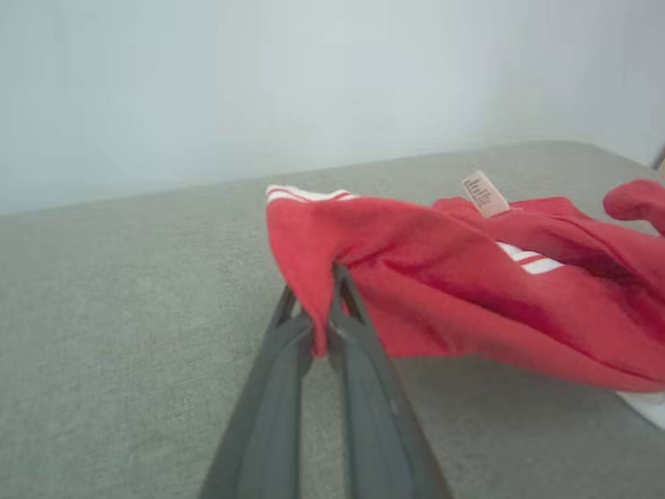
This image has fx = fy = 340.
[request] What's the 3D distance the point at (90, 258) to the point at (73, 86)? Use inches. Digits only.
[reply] 12.2
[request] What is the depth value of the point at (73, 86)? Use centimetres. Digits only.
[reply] 38.4
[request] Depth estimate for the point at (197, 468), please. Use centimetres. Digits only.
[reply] 12.7
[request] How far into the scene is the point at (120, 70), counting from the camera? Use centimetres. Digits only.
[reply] 39.8
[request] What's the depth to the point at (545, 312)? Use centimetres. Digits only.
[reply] 13.5
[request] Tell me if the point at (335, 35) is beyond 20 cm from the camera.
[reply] Yes.
